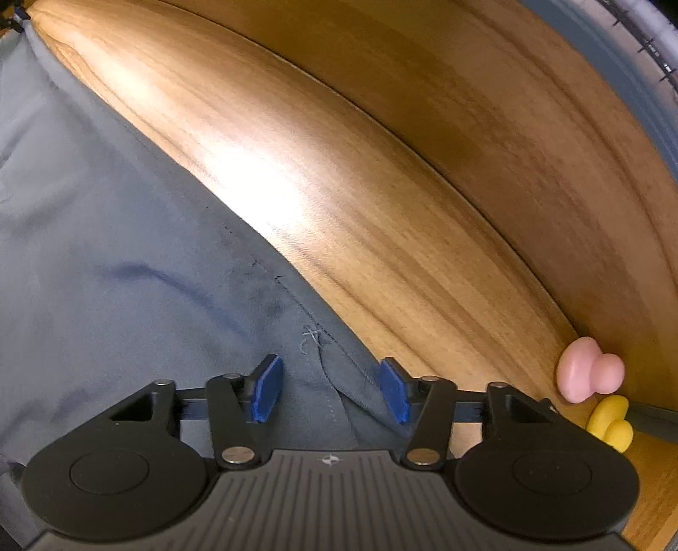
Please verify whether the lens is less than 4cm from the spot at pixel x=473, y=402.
No

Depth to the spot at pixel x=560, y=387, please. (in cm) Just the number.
15.3

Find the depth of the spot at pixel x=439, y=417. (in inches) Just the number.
2.8

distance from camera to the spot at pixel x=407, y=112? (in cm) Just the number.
14.5

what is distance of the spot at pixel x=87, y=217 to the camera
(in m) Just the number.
0.151

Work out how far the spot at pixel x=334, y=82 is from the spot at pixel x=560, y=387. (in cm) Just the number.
23.8

